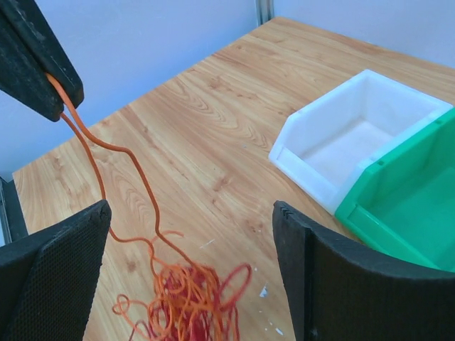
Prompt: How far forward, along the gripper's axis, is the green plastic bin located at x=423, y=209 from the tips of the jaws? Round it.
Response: 0.11 m.

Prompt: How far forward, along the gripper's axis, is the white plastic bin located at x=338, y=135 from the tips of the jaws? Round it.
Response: 0.25 m.

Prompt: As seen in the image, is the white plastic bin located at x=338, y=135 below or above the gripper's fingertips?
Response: Above.

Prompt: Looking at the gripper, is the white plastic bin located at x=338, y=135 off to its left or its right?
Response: Right.

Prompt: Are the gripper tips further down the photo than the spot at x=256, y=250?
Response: No.

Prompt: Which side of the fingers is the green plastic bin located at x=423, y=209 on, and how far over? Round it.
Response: Right 0.26 m.

